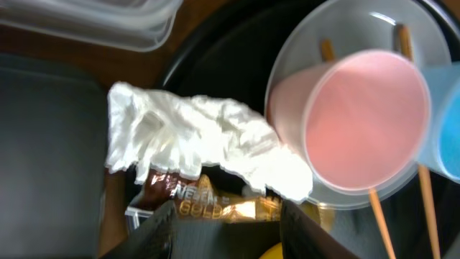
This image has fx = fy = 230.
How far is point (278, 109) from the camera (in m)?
0.16
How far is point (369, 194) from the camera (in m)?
0.23
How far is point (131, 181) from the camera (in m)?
0.18
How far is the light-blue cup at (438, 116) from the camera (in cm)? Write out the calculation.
Real span ≈ 6.7 cm
Edges: (438, 67), (438, 173)
Span in pixels = 173 - 67 = 106 px
Distance = focal length * real span / span in pixels = 230 * 6.7 / 106 = 14.5 cm
